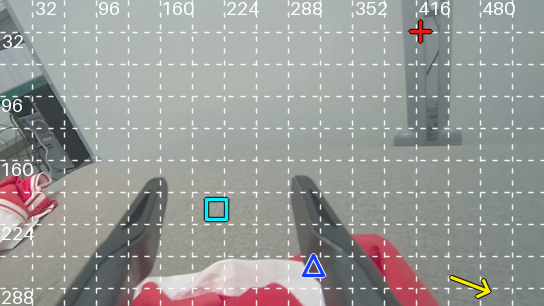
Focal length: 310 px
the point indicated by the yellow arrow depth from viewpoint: 204 mm.
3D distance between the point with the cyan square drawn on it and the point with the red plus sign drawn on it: 479 mm.
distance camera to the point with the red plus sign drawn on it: 574 mm.
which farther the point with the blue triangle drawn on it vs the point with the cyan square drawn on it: The point with the cyan square drawn on it.
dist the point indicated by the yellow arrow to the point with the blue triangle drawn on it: 177 mm.
